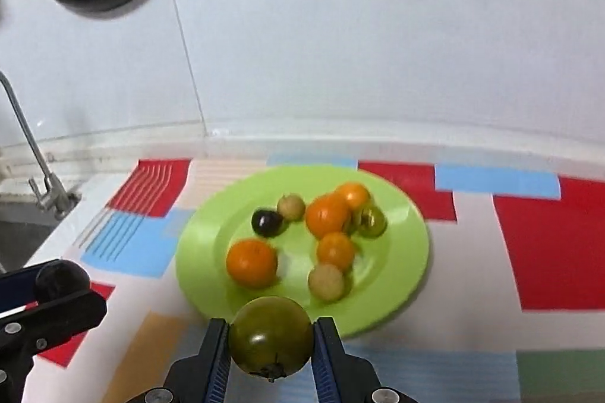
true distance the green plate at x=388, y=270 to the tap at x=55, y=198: 44.2 centimeters.
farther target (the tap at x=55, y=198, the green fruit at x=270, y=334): The tap.
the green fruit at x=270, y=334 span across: 2.6 centimeters.
